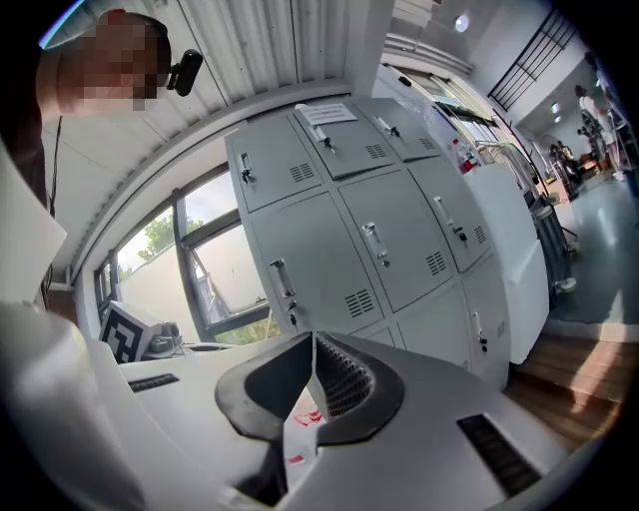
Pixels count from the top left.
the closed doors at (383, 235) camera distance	43 cm
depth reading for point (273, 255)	43 cm
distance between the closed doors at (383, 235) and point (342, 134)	42 cm
